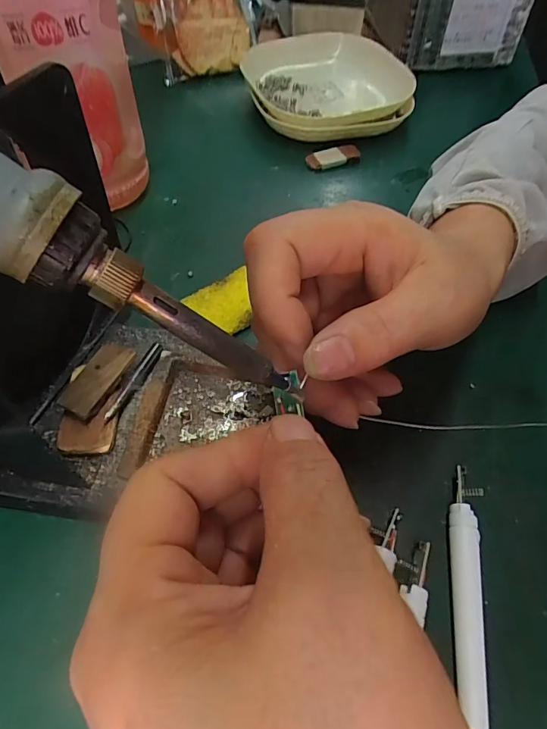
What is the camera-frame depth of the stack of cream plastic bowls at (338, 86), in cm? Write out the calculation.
Edge pixels: (250, 94), (415, 77)
True size across the view ≈ 15.2 cm
Apparent size = √((415 - 250)² + (94 - 77)²) = 166 px
Focal length ≈ 440 px
Distance from the camera = focal length · true size / apparent size = 440 · 15.2 / 166 = 40.3 cm
